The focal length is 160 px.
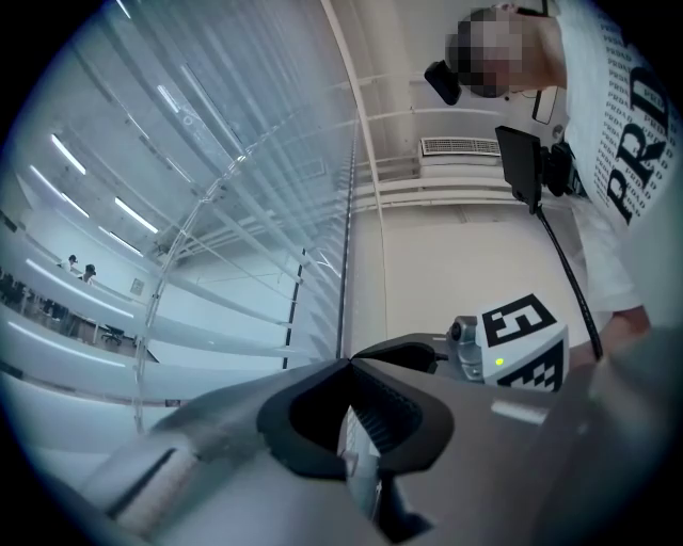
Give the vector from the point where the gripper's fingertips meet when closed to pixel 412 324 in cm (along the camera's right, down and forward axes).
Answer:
(60.0, 40.8, 121.8)

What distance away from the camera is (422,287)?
1.43m

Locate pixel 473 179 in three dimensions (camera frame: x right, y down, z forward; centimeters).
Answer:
(132.8, -95.8, 125.2)

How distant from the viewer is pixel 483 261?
4.472 ft

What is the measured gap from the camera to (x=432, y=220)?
1701 mm

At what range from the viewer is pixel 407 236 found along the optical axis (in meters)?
1.68

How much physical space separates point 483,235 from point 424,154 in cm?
112.2

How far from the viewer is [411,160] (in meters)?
1.39

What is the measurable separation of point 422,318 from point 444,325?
215 millimetres

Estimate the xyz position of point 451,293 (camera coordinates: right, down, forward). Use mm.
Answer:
(1012, 197, 1338)

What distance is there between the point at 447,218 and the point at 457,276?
29.93 inches

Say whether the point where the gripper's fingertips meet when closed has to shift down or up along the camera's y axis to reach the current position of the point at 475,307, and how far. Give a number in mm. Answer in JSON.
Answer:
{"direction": "down", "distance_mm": 270}

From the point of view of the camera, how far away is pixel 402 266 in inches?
61.12

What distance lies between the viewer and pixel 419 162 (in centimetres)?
125.5

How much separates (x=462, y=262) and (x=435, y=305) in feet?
1.81

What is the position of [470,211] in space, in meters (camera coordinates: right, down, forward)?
(1.576, -0.765, 1.640)

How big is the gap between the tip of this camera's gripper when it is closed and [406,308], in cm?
142.4

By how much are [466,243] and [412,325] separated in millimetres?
1088

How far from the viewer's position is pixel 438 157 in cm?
119.4

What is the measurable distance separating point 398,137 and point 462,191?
86.4 cm

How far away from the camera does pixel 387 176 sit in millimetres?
1521
